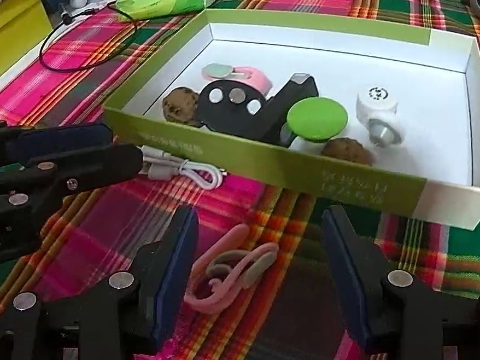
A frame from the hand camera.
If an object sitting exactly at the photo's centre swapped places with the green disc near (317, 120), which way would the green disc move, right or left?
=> Left
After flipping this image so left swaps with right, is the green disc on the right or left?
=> Left
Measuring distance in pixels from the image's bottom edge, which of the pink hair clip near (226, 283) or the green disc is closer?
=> The pink hair clip
